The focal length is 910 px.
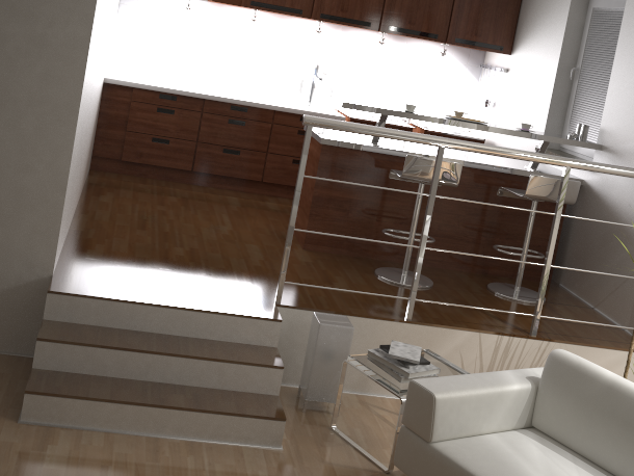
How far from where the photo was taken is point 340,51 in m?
8.40

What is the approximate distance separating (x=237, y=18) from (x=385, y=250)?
2.92 metres

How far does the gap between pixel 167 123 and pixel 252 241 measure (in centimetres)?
185

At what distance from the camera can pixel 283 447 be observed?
4502 mm

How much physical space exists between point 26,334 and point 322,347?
1562 mm

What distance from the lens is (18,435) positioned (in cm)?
410

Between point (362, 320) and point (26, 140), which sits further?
point (362, 320)

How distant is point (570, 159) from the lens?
17.1 ft

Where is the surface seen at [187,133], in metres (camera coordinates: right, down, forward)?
(-1.11, -0.89, 7.71)

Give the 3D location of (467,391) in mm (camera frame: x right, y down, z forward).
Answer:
(634, 637, 4038)

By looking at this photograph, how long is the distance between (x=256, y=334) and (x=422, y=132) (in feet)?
12.7

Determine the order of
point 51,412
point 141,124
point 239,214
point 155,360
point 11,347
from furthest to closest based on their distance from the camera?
point 141,124
point 239,214
point 11,347
point 155,360
point 51,412

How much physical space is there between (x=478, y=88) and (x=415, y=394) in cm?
517

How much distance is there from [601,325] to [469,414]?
2226 millimetres

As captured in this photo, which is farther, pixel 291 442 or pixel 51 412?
pixel 291 442

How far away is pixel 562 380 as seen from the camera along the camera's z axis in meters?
4.20

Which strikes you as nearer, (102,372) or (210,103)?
(102,372)

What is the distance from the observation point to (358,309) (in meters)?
5.29

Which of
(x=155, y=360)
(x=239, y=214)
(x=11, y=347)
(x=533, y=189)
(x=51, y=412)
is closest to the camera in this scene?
(x=51, y=412)

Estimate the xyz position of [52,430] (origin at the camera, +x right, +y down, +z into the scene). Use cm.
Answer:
(-118, 85, 420)

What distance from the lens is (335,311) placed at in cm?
517

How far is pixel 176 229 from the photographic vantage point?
6266 mm

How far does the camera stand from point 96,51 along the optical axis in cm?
531
